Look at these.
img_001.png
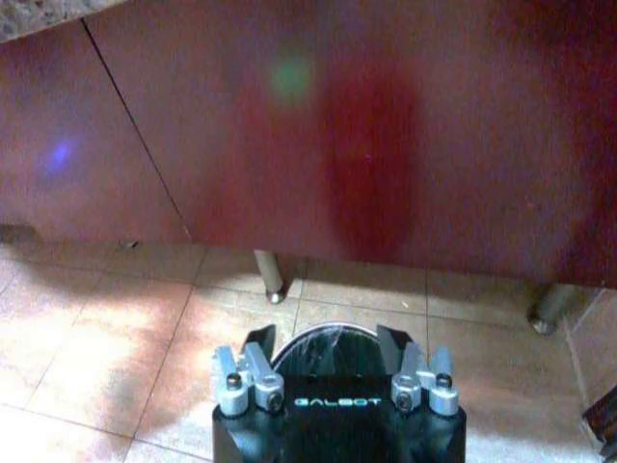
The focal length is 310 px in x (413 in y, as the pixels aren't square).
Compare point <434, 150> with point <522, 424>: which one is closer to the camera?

point <434, 150>

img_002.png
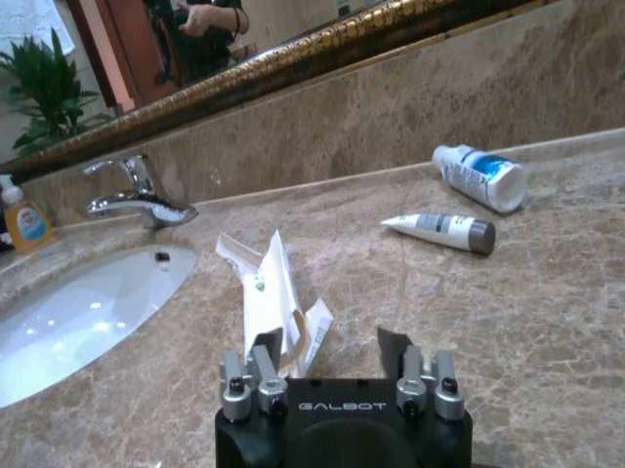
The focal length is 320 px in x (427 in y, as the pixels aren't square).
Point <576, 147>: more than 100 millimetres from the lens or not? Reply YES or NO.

YES

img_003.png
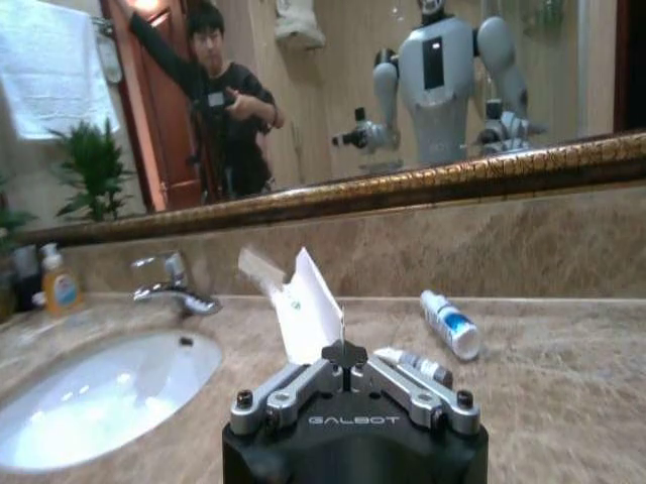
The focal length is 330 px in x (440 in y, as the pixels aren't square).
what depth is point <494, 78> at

1261 millimetres

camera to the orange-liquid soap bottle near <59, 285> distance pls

983 millimetres

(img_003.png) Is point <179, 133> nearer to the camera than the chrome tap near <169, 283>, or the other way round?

the chrome tap near <169, 283>

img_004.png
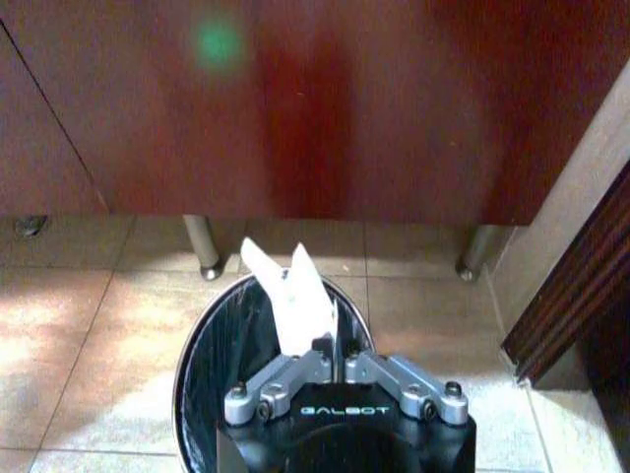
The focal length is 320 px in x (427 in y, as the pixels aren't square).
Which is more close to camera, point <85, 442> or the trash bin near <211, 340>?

the trash bin near <211, 340>

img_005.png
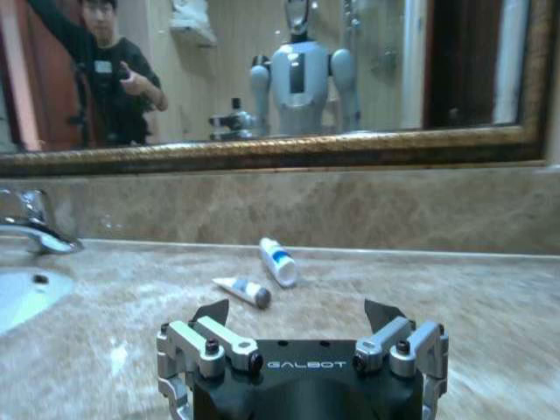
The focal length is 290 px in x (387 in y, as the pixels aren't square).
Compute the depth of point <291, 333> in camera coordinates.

367 millimetres

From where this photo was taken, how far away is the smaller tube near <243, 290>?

438 millimetres

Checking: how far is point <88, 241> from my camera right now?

736 millimetres

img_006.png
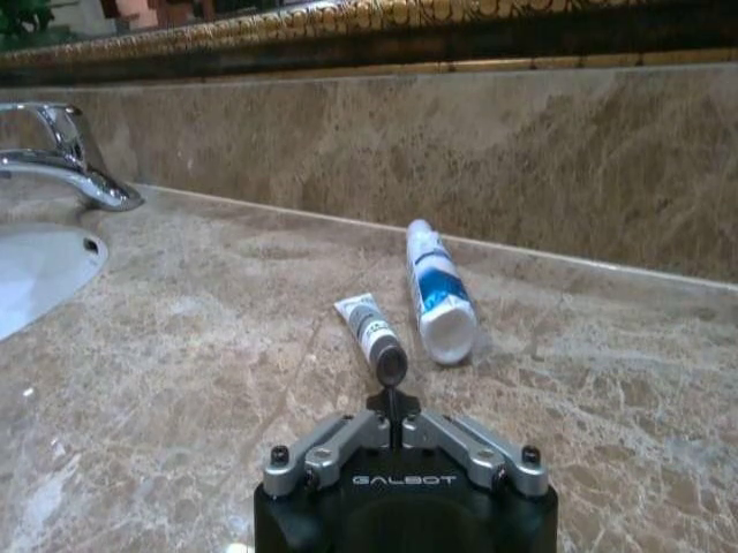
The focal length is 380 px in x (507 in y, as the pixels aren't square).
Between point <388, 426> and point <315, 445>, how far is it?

40 millimetres

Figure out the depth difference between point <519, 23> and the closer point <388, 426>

137 millimetres

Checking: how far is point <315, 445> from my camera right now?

136 millimetres

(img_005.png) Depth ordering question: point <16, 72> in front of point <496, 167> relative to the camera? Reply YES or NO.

NO

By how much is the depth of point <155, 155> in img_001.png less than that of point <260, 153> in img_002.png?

83 millimetres

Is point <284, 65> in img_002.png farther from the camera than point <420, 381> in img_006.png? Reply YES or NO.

YES

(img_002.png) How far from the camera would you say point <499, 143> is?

429 millimetres

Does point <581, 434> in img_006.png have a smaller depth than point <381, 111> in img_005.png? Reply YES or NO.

YES

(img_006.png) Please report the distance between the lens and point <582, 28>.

285 millimetres

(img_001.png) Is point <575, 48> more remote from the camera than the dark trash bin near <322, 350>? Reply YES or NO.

NO

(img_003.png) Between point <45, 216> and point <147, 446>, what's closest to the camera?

point <147, 446>

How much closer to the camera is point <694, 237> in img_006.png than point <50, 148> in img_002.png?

563 millimetres

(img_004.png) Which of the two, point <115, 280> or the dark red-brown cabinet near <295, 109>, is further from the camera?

point <115, 280>

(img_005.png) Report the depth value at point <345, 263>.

535 millimetres

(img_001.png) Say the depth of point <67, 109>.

487 millimetres

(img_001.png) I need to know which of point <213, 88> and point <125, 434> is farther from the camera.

point <125, 434>

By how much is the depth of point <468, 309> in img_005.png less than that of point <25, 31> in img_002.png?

845 millimetres

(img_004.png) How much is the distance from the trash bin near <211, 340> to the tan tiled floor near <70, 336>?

472 millimetres

